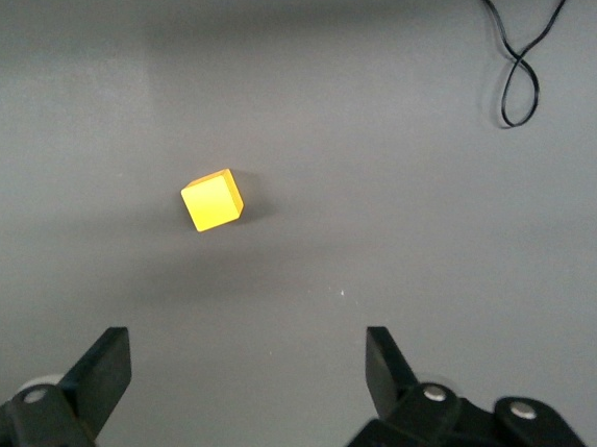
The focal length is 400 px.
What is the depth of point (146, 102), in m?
0.466
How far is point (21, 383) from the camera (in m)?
0.563
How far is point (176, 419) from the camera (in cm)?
56.4
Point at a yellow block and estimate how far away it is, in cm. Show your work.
Pixel: (212, 197)
Endpoints: (188, 210), (238, 191)
Span in the image = sqrt((238 - 188)**2 + (210 - 191)**2) = 53 px
Physical span ~ 5.9 cm
Depth = focal length * physical span / span in the image = 400 * 5.9 / 53 = 44.5 cm
